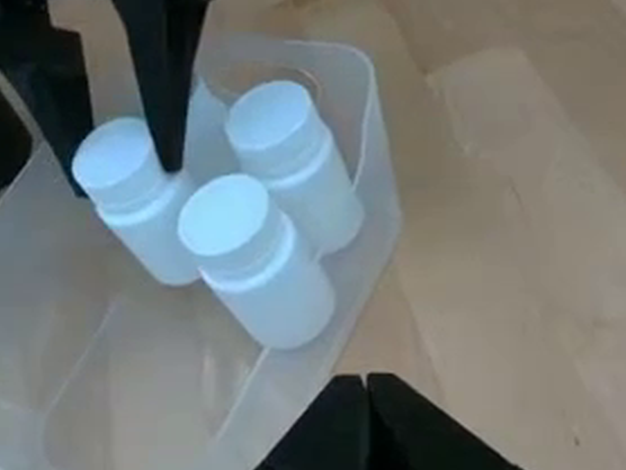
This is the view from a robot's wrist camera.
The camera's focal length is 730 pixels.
What horizontal direction, left or right, takes the white cap @ (x=278, y=131) to the translucent basket @ (x=77, y=376) in this picture?
Options: right | left
left
Quick one: the white cap @ (x=278, y=131) narrower than 45 mm?
Options: Yes | No
Yes
Compared to the bottle @ (x=262, y=273), does the translucent basket @ (x=77, y=376) lie to the left or the right in this wrist-camera image?
Options: right | left
left
